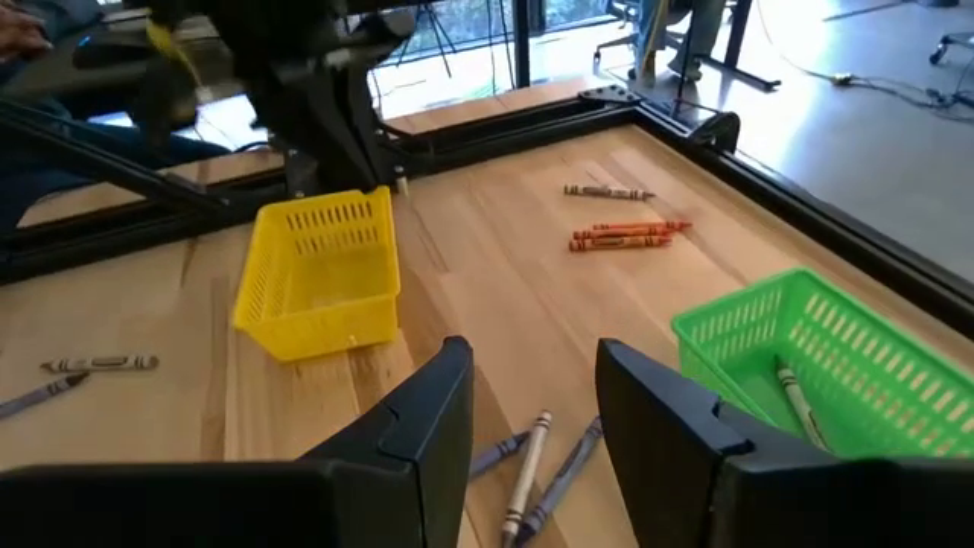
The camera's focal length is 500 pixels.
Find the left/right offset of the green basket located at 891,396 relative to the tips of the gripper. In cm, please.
right 22.2 cm
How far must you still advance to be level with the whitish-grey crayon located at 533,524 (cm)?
10.6 cm
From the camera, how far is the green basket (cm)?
28.9 cm
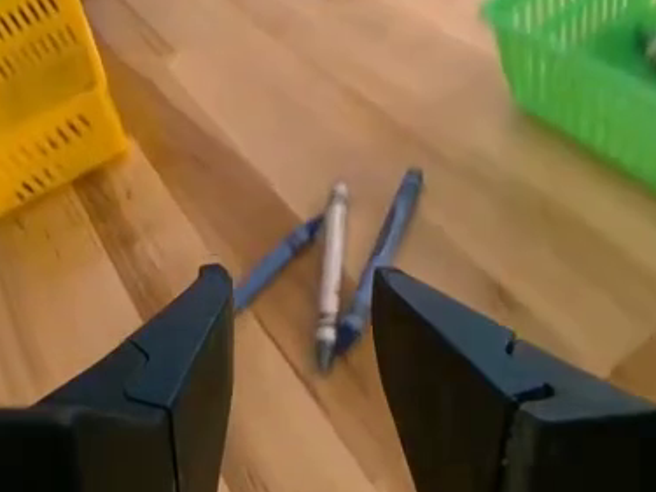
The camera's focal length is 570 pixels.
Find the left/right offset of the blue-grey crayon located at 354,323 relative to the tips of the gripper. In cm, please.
right 2.8 cm
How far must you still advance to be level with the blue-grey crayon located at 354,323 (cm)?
10.0 cm
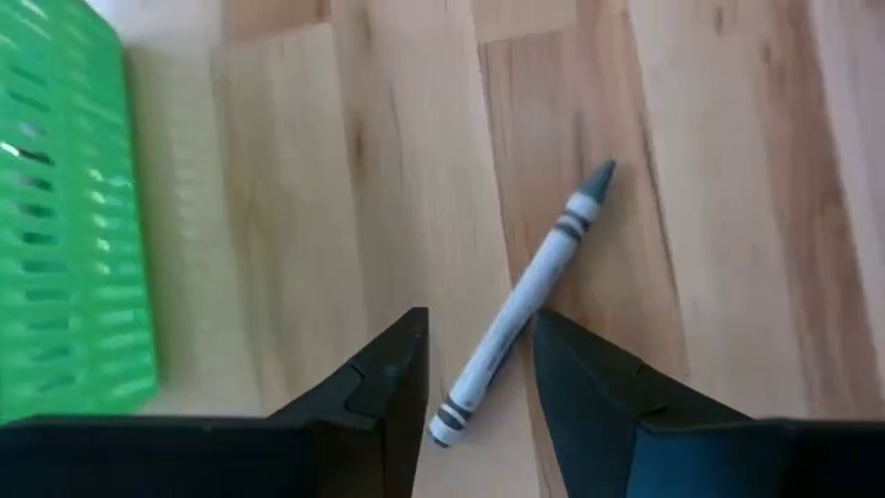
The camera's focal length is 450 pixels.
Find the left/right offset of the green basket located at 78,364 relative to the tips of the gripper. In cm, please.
left 10.6 cm
